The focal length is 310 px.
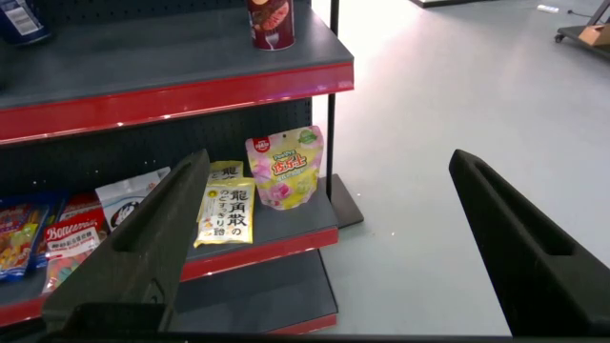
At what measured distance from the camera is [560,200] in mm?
1608

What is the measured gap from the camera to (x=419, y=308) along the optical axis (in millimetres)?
1203

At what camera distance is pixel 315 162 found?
2.501 feet

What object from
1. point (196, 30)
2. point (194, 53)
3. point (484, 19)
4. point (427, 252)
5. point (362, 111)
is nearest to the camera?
point (194, 53)

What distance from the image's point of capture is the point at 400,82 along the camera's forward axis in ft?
7.901

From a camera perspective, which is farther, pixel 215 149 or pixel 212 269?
pixel 215 149

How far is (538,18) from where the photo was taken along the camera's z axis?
3315 mm

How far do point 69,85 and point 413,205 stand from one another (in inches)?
57.83

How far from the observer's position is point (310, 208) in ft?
2.677

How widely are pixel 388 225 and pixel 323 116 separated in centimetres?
92.7

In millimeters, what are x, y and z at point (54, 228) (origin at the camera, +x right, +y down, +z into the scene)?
(-565, 128, 707)

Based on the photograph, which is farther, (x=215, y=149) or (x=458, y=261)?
(x=458, y=261)

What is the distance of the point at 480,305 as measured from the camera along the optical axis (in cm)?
121.6

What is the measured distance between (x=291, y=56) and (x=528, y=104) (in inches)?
94.85

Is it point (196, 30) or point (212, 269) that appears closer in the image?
point (196, 30)

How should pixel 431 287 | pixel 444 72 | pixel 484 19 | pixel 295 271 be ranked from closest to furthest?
pixel 295 271
pixel 431 287
pixel 444 72
pixel 484 19

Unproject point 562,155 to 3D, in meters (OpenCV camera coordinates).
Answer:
(1.550, -0.096, 1.861)

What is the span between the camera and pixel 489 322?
1171mm

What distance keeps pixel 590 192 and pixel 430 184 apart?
841 mm

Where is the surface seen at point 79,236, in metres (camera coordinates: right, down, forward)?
(-0.498, 0.145, 0.691)

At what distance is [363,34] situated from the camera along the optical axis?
3.026 meters

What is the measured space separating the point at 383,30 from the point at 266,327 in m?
2.983

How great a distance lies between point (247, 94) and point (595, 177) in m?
2.144
